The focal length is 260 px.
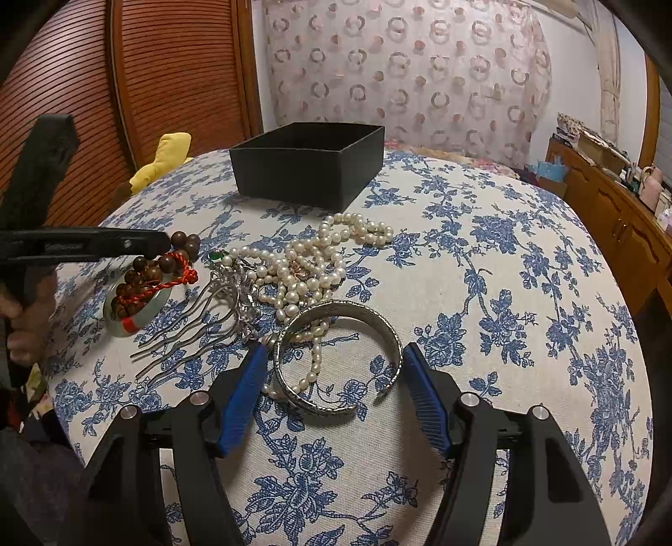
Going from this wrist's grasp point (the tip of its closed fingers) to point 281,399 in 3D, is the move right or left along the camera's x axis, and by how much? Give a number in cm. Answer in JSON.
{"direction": "left", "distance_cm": 2.6}

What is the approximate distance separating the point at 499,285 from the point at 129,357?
257 millimetres

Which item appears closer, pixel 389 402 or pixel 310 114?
pixel 389 402

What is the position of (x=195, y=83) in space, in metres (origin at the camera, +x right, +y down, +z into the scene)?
(-0.599, -0.863, 0.742)

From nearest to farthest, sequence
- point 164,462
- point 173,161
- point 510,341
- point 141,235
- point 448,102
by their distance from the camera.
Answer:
point 164,462
point 510,341
point 141,235
point 173,161
point 448,102

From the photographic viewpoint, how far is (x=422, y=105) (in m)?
1.562

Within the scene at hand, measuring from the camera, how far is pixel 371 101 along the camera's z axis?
65.47 inches

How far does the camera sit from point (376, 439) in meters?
0.097

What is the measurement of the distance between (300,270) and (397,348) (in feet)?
0.269

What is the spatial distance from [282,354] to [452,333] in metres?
0.093

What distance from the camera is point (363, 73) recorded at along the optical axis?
151.1cm

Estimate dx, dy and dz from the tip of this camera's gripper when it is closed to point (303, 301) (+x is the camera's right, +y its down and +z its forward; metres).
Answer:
(-0.019, -0.026, 0.019)

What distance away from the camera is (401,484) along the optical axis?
3.20 inches

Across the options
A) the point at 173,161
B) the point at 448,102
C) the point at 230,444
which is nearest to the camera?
the point at 230,444

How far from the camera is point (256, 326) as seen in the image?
0.145 meters

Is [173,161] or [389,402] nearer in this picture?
[389,402]

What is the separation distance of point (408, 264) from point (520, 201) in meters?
0.214

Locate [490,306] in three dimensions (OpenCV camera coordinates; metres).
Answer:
(0.100, 0.015, 0.144)

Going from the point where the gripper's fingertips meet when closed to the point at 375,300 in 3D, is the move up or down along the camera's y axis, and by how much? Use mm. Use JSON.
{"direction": "up", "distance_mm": 27}

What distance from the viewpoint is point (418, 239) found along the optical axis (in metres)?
0.194

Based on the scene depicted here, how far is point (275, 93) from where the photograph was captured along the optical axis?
1.794 metres

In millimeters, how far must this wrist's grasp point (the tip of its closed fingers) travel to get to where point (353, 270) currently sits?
64

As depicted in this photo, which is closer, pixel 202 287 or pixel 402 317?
pixel 402 317

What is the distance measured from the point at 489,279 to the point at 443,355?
2.97 inches

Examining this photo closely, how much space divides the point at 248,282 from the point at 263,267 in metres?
0.017

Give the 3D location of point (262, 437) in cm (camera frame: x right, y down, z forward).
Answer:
(-3.3, 7.0, 9.9)

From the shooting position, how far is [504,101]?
4.104 ft
